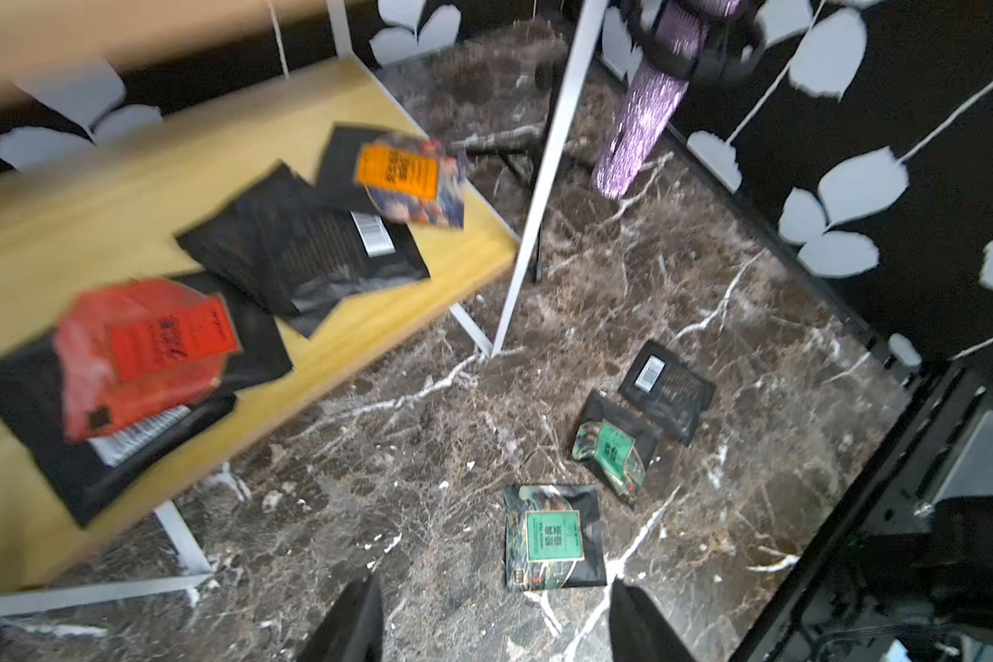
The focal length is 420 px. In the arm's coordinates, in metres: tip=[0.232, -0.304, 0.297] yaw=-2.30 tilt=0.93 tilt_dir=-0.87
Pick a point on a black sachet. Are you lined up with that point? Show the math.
Black sachet: at (77, 482)
Where the gripper would land if it went straight down: (448, 590)
Gap right in the picture ≈ -0.170 m
Gap up in the picture ≈ 0.041 m
Picture right, in the arm's axes = (cos(yaw), sin(yaw)) = (cos(-2.30), sin(-2.30)) = (-0.666, -0.746)
Picture up, in the arm's axes = (-sin(yaw), cos(yaw)) = (0.746, -0.666)
Move = gap right × picture right + gap up × picture up = -0.170 × (-0.666, -0.746) + 0.041 × (0.746, -0.666) = (0.144, 0.100) m
New position = tip + move = (0.232, -0.304) + (0.144, 0.100) = (0.376, -0.204) m
Length of the move = √(0.144² + 0.100²) = 0.175 m
Lined up (within 0.02 m)? 0.175 ≥ 0.02, so no
